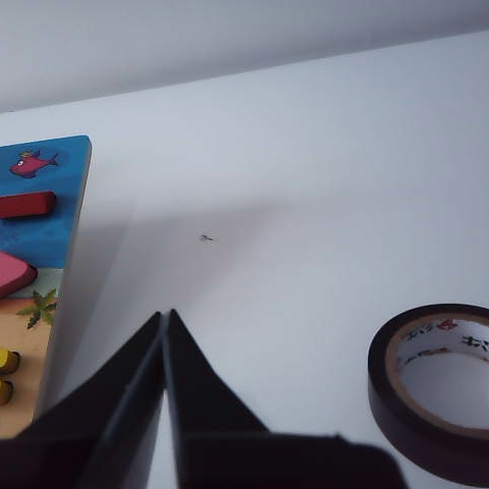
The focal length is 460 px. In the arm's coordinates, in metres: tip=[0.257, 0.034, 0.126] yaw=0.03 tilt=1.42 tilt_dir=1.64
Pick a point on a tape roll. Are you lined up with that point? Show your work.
Tape roll: at (446, 391)
Spot straight below the gripper: (204, 457)
Gap right in the image ≈ 0.092 m
Gap up in the image ≈ 0.013 m
Image right, in the arm's axes = (cos(yaw), sin(yaw)) = (cos(0.03), sin(0.03)) = (1.000, 0.030)
Image up, in the arm's axes = (-sin(yaw), cos(yaw)) = (-0.030, 1.000)
Move = gap right · image right + gap up · image up = 0.092 · (1.000, 0.030) + 0.013 · (-0.030, 1.000) = (0.092, 0.016) m
Target = tip + move = (0.257, 0.034) + (0.092, 0.016) = (0.349, 0.050) m
Length of the move = √(0.092² + 0.016²) = 0.093 m
Lined up (within 0.02 m)? 0.093 ≥ 0.02, so no
